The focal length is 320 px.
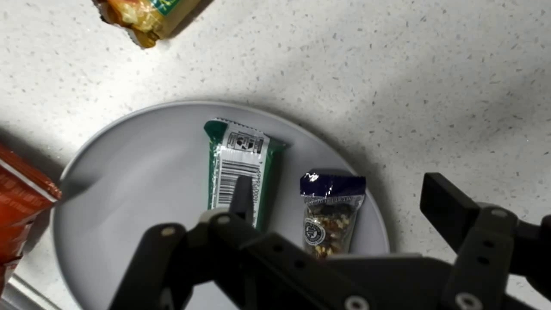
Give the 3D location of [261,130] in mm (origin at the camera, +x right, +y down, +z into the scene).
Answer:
(-12, -17, 221)

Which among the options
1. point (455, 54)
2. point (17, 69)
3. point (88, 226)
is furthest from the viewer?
point (88, 226)

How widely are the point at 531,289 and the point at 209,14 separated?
1.040 ft

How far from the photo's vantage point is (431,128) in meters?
0.216

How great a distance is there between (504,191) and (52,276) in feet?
1.254

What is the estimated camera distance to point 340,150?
22.6 cm

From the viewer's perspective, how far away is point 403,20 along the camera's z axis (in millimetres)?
195

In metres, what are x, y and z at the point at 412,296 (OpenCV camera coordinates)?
(0.035, 0.037, 0.083)

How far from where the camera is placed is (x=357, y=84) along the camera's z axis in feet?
0.690

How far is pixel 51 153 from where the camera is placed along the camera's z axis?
0.245 m

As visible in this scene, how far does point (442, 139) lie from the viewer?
21.8 cm

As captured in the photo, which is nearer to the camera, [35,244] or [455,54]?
[455,54]

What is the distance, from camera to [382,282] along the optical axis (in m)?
0.087

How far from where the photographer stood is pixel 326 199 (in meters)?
0.220

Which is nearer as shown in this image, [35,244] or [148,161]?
[148,161]

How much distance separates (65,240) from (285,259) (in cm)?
25.5

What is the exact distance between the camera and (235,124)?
220 millimetres

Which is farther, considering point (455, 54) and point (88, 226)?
point (88, 226)

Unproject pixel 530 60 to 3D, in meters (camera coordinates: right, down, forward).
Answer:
(0.158, -0.059, 0.197)

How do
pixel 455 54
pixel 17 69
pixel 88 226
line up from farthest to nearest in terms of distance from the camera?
pixel 88 226 → pixel 17 69 → pixel 455 54

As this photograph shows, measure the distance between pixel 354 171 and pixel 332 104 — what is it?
0.049 m

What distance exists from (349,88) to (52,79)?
0.209 meters

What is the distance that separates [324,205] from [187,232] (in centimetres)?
12.6
